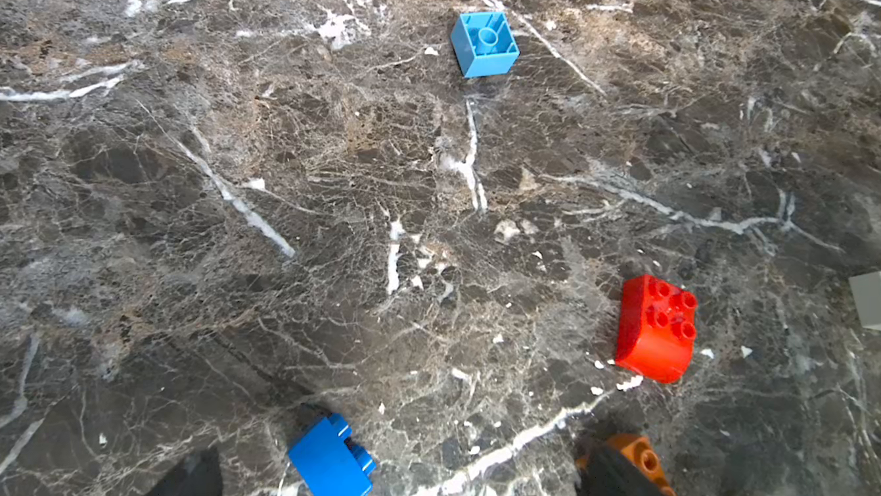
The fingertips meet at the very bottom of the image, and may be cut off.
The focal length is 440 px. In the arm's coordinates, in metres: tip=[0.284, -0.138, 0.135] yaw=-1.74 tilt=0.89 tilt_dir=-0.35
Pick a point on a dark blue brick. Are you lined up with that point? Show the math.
Dark blue brick: pixel (331, 468)
Where the gripper would land if lowered vertically: (345, 444)
Offset right in the image ≈ -0.005 m
Offset up in the image ≈ -0.008 m
Image right, in the arm's axes = (cos(yaw), sin(yaw)) = (cos(-1.74), sin(-1.74)) = (-0.168, -0.986)
Image up, in the arm's axes = (-sin(yaw), cos(yaw)) = (0.986, -0.168)
Move = offset right × image right + offset up × image up = -0.005 × (-0.168, -0.986) + (-0.008) × (0.986, -0.168) = (-0.007, 0.006) m
Goal = tip + move = (0.284, -0.138) + (-0.007, 0.006) = (0.277, -0.132) m
Distance to move = √((-0.007)² + 0.006²) = 0.009 m
Lined up (within 0.02 m)? 0.009 < 0.02, so yes
